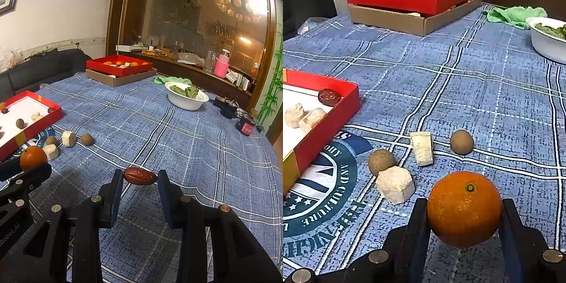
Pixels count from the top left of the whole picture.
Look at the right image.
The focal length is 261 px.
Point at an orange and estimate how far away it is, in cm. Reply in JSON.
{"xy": [464, 209], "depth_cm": 10.2}
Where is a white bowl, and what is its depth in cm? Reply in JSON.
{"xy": [563, 51], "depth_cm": 39.7}
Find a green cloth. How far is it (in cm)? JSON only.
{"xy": [514, 15], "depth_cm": 57.1}
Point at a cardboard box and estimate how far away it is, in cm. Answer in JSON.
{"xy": [415, 21], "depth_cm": 45.1}
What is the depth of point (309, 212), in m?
0.18
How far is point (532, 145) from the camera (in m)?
0.26
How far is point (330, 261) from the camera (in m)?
0.15
